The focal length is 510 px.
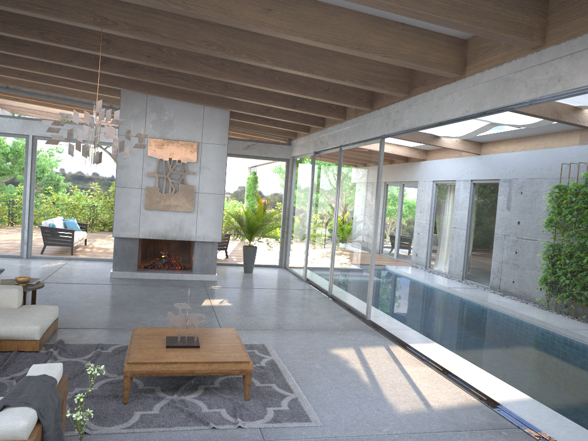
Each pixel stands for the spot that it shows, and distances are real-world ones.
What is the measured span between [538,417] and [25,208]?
34.7ft

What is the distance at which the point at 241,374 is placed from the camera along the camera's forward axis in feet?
14.1

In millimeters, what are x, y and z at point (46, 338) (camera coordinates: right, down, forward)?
(-2662, 1268, 5471)

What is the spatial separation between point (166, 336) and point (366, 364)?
2172mm

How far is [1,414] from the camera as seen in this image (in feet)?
8.82

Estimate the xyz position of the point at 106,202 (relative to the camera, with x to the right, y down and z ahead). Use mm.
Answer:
(-4244, -396, 11526)

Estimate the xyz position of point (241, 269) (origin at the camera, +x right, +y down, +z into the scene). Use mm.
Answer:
(-1217, 1137, 11797)

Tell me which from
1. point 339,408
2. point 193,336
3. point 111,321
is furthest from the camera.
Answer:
point 111,321

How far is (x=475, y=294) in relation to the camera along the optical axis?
10.7 m

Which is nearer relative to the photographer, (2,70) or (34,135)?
(2,70)

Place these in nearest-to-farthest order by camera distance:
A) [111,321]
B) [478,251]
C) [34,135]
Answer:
[111,321]
[34,135]
[478,251]

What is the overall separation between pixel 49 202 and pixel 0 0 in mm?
6739

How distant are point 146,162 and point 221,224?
1848 mm

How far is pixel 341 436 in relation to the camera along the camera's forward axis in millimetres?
3849

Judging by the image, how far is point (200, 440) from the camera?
362 cm

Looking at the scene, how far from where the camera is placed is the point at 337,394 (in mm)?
4656

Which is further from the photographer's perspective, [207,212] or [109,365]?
[207,212]

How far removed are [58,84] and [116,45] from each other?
3.69 meters

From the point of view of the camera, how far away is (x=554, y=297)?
9342 mm

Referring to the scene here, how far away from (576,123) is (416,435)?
20.0ft

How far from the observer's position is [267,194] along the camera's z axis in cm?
1241

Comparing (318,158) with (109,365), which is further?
(318,158)

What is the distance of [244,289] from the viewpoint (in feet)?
30.8
